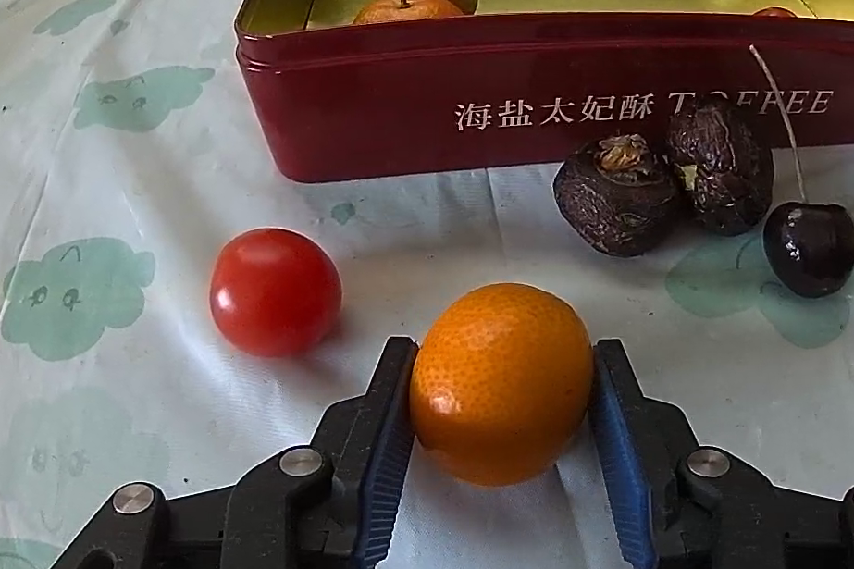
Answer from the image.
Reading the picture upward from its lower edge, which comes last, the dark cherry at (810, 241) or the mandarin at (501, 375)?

The dark cherry.

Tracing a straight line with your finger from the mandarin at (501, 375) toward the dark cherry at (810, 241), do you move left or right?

Right.

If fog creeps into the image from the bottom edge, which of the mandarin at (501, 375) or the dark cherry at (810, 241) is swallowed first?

The mandarin.

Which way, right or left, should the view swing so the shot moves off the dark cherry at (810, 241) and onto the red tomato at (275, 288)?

Left.

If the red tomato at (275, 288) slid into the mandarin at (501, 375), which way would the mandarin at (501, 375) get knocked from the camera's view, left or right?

Right.

